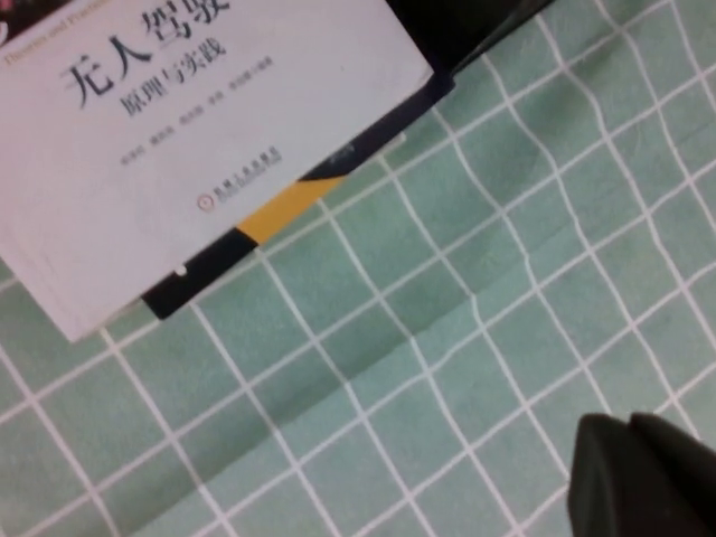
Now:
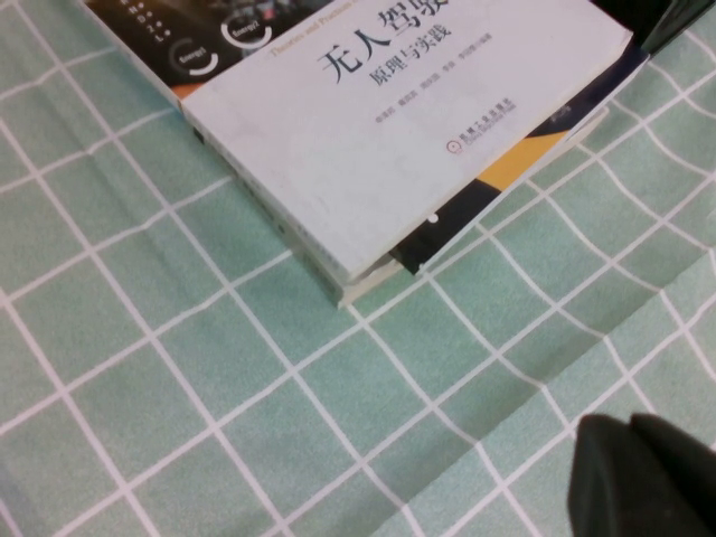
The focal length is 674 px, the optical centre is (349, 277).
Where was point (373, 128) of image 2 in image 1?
[116, 172]
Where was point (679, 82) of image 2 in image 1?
[508, 85]
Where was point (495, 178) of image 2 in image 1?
[252, 229]
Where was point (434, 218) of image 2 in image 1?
[182, 271]
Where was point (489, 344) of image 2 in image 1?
[241, 375]
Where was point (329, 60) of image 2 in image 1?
[74, 77]
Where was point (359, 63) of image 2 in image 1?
[110, 83]
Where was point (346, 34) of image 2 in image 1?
[99, 40]
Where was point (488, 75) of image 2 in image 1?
[260, 113]
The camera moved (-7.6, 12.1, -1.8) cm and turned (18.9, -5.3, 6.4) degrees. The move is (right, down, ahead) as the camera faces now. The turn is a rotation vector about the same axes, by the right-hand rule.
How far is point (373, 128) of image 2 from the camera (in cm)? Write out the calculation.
Match in image 1: (116, 172)
Lens distortion: small
With the camera's turn undone = (116, 172) rotated by (-18.9, 5.3, -6.4) degrees = (185, 419)
Disparity in y = 419 − 128 = 291 px
Pixels from centre = 419 − 277 = 142 px
Depth = (focal length × move down − pixels from centre × move ahead) / disparity = (674 × 12.1 − 142 × (-1.8)) / 291 = (8155.4 − (-255.6)) / 291 = 8411 / 291 = 28.9 cm
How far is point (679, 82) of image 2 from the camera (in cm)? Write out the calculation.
Match in image 1: (508, 85)
Lens distortion: small
With the camera's turn undone = (508, 85) rotated by (-18.9, 5.3, -6.4) degrees = (558, 291)
Disparity in y = 291 − 82 = 209 px
Pixels from centre = 291 − 277 = 14 px
Depth = (focal length × move down − pixels from centre × move ahead) / disparity = (674 × 12.1 − 14 × (-1.8)) / 209 = (8155.4 − (-25.2)) / 209 = 8180.6 / 209 = 39.1 cm
